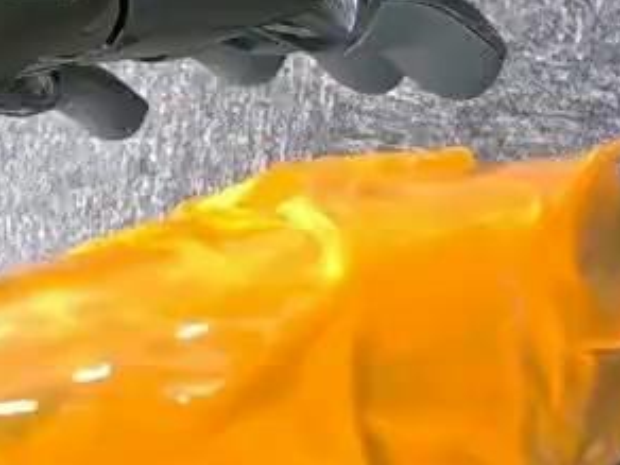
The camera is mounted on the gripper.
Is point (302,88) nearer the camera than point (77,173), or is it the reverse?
point (302,88)
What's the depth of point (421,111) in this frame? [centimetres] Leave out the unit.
59.7
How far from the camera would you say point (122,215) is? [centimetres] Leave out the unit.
76.2
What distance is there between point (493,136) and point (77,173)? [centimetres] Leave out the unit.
38.5
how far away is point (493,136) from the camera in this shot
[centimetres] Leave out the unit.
56.9
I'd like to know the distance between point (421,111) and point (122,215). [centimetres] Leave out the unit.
28.9
